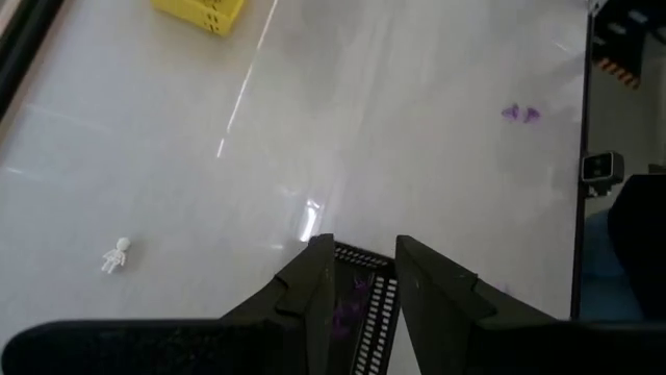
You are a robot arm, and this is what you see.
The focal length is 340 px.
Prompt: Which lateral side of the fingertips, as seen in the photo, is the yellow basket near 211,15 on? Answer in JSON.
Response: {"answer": "left"}

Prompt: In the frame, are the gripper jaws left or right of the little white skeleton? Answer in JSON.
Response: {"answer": "right"}

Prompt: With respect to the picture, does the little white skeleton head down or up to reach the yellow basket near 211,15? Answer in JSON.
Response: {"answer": "up"}

